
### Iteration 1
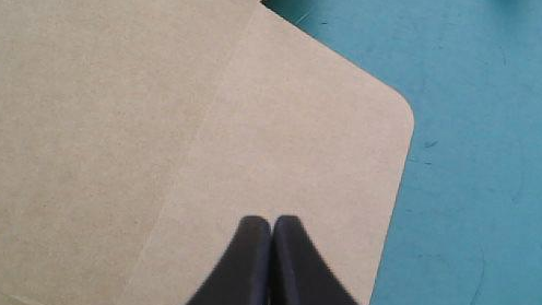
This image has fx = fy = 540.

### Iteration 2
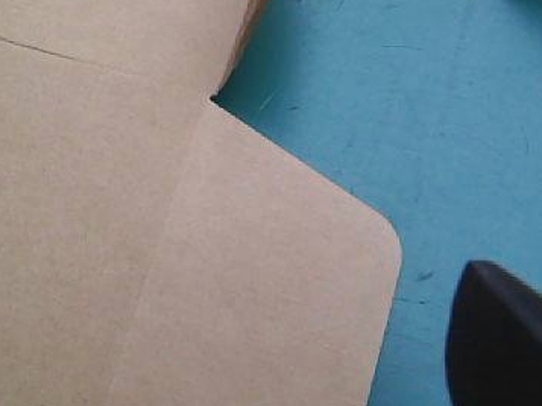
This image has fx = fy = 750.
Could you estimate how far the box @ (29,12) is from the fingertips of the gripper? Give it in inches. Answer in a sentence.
From the end effector fingertips to the box @ (29,12) it is 11.1 in.
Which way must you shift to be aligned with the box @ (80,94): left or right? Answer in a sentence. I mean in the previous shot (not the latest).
To line up with the box @ (80,94), the gripper must shift left.
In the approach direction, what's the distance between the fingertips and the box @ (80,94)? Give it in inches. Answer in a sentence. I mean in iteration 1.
The forward distance from the fingertips along the tool axis to the box @ (80,94) is 6.3 in.
